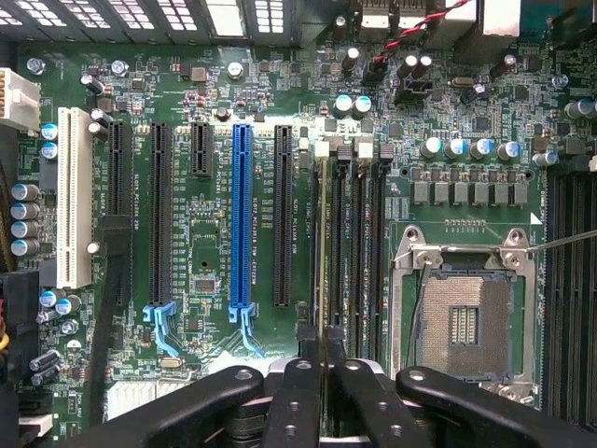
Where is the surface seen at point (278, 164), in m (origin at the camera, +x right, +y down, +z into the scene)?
(-0.009, -0.031, 0.178)

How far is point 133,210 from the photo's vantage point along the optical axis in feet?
0.613

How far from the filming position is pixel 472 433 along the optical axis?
8.7cm

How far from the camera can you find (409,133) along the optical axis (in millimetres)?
190

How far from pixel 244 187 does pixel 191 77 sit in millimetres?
64

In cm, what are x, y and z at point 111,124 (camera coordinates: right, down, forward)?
(-9.0, -5.0, 17.7)

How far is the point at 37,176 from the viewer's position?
0.607 ft

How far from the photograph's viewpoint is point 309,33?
183 mm

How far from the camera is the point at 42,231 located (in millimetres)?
185

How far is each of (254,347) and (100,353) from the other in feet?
0.251

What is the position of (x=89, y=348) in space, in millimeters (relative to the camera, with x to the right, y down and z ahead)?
(-108, 62, 188)

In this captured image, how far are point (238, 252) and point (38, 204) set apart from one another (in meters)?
0.106

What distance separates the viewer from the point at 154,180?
0.595 feet

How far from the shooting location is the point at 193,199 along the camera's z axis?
18.8 cm

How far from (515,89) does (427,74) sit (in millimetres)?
48

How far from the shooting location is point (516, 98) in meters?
0.192

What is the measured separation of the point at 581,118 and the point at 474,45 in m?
0.076

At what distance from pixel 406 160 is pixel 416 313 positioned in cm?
8.0
